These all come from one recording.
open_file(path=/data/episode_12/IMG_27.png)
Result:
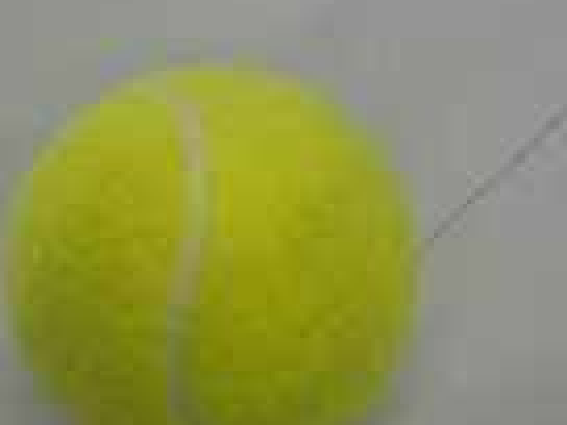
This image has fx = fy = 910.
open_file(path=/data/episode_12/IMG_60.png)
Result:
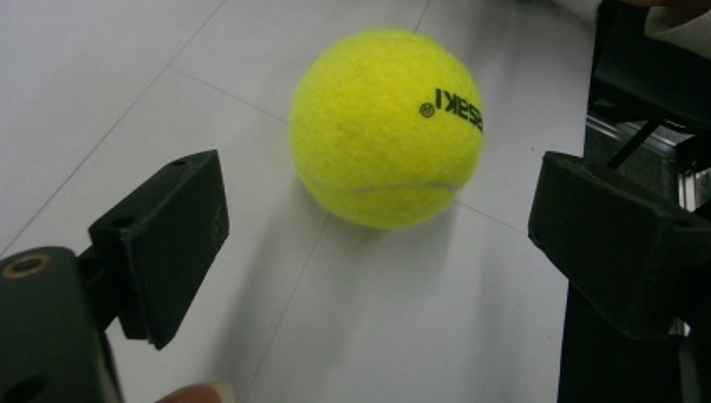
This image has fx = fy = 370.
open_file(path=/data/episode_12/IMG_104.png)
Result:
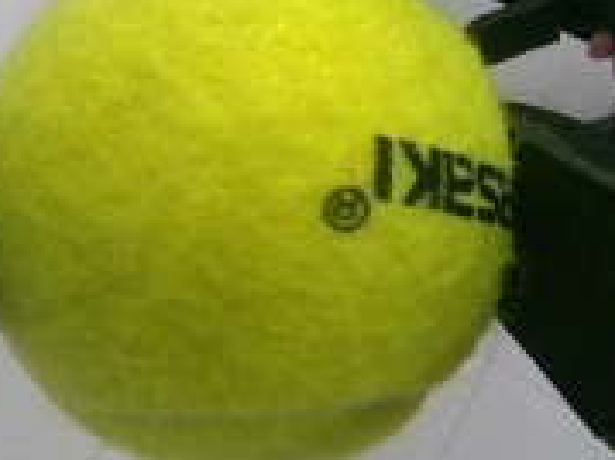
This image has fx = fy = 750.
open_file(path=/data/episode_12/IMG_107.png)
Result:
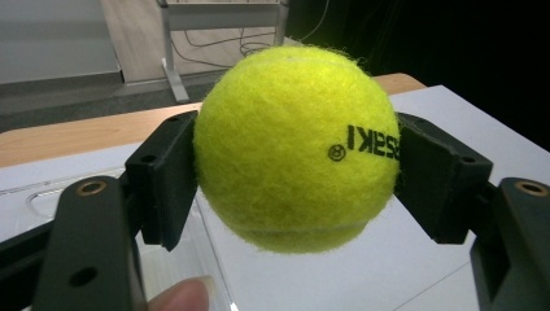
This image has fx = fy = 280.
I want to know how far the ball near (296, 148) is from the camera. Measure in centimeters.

roughly 7.7 centimetres

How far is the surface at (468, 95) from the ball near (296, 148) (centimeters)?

roughly 143.3 centimetres

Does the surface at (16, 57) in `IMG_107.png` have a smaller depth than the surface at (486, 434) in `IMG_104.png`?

no

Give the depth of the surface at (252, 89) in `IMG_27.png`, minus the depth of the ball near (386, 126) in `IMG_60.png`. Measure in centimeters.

3.6 centimetres

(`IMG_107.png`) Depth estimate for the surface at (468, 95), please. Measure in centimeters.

roughly 121.2 centimetres

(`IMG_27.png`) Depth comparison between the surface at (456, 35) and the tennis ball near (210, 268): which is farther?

the surface at (456, 35)

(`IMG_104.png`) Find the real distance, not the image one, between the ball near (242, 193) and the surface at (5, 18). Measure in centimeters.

roughly 32.7 centimetres

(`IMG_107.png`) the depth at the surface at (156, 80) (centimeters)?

roughly 175.3 centimetres

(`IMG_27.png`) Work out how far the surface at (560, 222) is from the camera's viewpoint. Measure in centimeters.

roughly 19.7 centimetres

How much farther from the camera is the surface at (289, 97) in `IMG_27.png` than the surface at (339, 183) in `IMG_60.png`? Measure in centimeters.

2.7 centimetres

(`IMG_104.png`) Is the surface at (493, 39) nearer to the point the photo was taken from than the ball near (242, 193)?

no

